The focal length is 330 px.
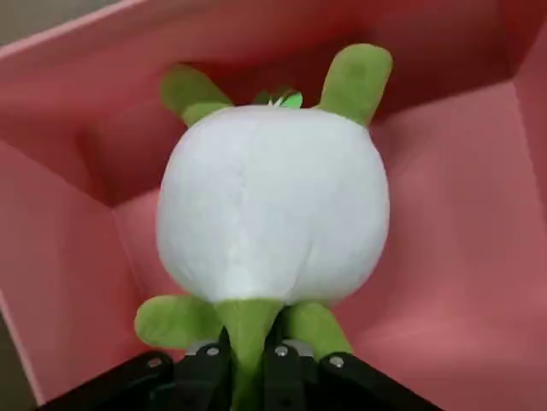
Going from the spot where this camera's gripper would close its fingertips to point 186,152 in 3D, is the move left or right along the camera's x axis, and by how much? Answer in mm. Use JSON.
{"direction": "left", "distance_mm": 30}

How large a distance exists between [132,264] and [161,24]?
179mm

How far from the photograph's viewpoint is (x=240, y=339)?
0.399 ft

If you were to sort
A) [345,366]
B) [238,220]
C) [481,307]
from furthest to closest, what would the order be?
[481,307]
[238,220]
[345,366]

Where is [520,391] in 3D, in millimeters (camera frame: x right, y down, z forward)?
(132, 99, 177)

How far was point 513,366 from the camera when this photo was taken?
0.193 metres

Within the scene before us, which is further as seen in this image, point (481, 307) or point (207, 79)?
point (481, 307)

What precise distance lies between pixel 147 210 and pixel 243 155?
0.149m

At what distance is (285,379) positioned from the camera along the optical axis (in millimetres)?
89

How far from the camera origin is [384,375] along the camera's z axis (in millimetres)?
97

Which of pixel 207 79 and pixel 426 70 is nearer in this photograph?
pixel 207 79

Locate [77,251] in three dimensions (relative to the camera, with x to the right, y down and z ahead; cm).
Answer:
(-12.9, 2.9, 21.5)

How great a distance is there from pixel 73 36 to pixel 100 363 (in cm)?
18.7

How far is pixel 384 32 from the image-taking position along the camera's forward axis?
0.719ft

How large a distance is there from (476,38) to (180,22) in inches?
7.39

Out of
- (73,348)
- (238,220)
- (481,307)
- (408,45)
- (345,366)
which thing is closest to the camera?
(345,366)

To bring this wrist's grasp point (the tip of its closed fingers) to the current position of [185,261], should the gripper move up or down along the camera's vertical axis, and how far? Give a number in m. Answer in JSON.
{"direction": "up", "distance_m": 0.032}

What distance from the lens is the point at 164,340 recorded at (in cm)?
14.3

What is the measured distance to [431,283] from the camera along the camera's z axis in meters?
0.242

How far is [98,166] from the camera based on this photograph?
0.813 ft

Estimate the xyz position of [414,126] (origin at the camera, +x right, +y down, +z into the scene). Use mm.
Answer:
(98, -56, 229)

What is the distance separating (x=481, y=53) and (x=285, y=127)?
166 mm

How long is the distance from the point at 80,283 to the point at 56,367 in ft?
0.163

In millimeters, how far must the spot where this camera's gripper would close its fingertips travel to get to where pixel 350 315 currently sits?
118

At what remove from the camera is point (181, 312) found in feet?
0.480

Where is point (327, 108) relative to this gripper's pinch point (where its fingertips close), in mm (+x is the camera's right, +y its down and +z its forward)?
(34, -102, 3)

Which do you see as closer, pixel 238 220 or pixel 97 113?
pixel 238 220
